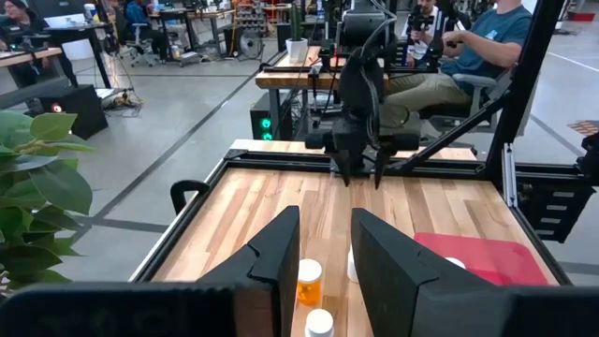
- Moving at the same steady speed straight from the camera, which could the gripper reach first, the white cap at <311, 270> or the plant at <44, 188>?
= the plant
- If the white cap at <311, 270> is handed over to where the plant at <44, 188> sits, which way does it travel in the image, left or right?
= left
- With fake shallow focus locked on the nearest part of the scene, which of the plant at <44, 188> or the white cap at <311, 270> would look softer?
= the white cap
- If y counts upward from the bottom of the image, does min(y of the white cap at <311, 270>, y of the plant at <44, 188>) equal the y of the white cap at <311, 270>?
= yes
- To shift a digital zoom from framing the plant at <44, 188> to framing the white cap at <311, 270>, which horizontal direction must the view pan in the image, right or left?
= right
